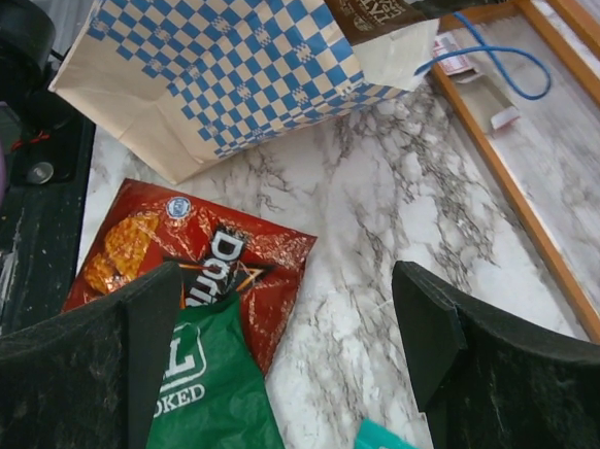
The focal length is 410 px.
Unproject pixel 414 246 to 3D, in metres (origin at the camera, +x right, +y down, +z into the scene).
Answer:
(0.117, 0.022, 0.411)

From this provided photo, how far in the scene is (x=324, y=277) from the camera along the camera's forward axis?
399 mm

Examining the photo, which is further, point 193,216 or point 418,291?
point 193,216

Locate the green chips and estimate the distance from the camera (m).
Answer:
[211, 404], 0.321 m

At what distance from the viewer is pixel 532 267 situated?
0.40 m

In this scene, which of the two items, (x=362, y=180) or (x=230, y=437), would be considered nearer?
(x=230, y=437)

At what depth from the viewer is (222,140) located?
380mm

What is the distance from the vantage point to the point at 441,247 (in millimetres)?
409

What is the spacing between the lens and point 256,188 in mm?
450

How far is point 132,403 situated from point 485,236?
38.7 centimetres

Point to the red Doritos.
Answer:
(180, 260)

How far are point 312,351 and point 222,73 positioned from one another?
25.2 cm

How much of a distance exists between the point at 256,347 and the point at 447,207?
24.4cm

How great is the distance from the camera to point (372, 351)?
366 mm

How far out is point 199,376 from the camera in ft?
1.06

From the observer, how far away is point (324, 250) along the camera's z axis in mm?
412

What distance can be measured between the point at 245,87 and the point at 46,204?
284mm

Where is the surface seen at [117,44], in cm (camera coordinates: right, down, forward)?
(-14.8, -14.6, 32.6)

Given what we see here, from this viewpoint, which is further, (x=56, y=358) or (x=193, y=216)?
(x=193, y=216)
